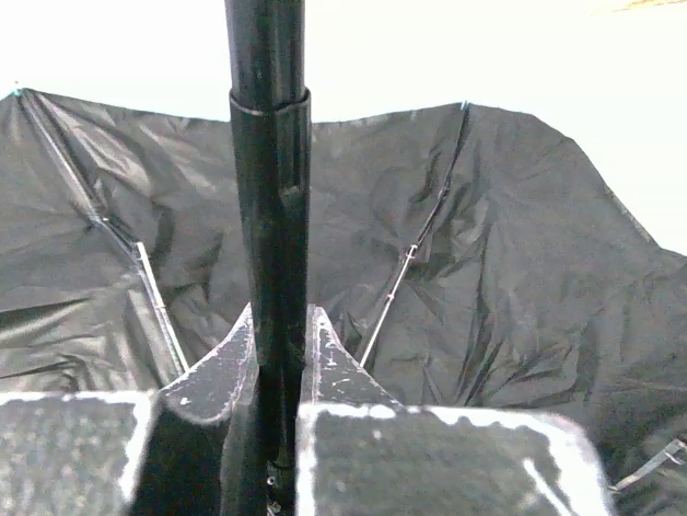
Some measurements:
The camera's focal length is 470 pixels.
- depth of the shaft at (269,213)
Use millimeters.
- 67 millimeters
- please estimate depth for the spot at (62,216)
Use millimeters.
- 387 millimeters
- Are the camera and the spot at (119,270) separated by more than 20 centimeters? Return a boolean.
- true
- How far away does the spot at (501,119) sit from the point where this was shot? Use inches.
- 19.6 inches
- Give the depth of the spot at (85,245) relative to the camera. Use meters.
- 0.368 meters
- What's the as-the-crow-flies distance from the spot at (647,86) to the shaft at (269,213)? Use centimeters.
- 55.3 centimeters
